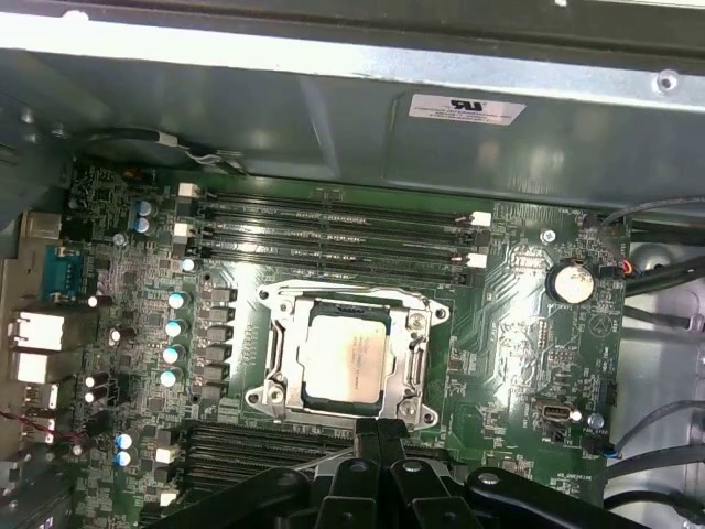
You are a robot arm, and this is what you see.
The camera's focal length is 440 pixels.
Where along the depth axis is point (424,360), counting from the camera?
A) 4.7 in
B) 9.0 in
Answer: B)
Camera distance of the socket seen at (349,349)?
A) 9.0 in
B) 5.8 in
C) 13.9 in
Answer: A)
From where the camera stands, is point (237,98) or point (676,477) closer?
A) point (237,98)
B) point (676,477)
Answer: A)
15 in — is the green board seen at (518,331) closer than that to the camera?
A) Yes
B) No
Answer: A)
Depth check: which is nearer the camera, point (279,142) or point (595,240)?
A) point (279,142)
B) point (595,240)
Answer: A)
